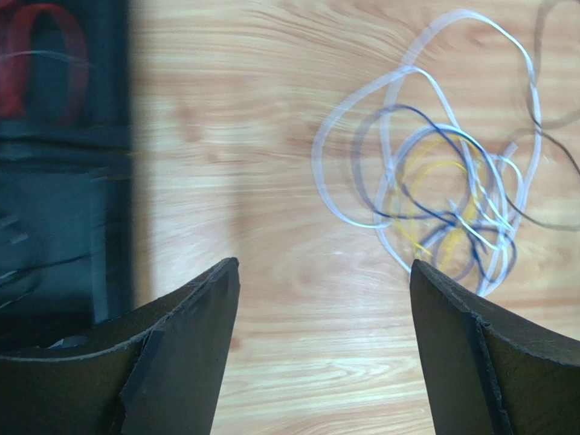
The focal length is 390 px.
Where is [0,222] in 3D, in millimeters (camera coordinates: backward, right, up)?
(-281, -194, -3)

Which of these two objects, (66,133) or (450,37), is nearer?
(66,133)

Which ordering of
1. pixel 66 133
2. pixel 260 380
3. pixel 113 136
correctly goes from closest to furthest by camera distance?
pixel 66 133 < pixel 113 136 < pixel 260 380

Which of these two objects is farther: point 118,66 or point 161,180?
point 161,180

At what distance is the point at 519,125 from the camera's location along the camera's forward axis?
32.5 cm

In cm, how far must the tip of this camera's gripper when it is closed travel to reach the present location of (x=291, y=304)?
17.0

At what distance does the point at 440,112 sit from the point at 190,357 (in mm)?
291

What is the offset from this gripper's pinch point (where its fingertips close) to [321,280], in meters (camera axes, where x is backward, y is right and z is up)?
(-0.164, 0.012, -0.030)

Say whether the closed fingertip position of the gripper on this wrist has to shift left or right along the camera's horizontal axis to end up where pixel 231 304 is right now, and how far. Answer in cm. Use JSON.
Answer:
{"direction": "left", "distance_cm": 3.3}

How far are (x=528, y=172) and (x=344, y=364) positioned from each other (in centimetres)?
23.3

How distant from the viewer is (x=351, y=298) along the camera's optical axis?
0.317 metres

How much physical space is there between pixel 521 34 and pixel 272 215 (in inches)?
10.38

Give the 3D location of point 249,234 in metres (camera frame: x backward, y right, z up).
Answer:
(-0.304, -0.030, -0.013)

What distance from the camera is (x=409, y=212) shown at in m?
0.318

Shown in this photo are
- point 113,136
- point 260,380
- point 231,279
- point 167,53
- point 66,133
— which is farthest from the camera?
point 260,380

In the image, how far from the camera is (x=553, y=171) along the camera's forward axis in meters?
0.332

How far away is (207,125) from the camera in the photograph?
295mm

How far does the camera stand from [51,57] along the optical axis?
27.8cm

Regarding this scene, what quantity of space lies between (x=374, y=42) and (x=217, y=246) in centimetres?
20.1

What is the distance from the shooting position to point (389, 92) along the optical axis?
0.310m

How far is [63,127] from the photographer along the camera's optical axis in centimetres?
22.3

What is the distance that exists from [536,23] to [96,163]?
0.364m

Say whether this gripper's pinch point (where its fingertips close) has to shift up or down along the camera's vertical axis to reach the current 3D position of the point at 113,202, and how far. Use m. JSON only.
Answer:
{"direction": "up", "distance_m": 0.030}

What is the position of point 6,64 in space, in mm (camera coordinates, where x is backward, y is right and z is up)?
(-275, -185, 101)

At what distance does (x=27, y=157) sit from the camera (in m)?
0.212

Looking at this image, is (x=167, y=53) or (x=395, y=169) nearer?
(x=167, y=53)

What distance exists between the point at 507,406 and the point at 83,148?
0.239 metres
